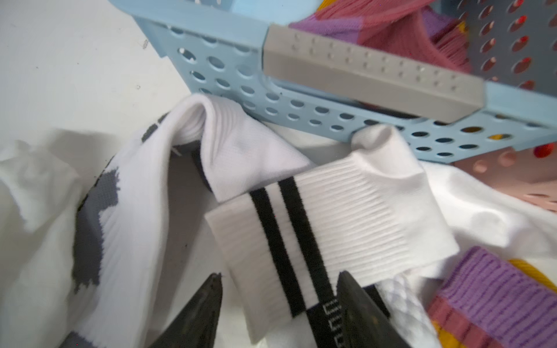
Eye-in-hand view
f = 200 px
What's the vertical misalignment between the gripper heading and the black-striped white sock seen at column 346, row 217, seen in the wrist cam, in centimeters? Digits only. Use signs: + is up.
1.2
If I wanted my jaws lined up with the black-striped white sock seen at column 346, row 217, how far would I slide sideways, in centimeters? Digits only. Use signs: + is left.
-4.1
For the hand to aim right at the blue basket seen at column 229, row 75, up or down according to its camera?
up
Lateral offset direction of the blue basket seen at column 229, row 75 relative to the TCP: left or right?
left
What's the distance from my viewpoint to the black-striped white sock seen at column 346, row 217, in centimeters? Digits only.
11.7
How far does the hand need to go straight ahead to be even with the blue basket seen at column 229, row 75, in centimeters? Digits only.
5.0
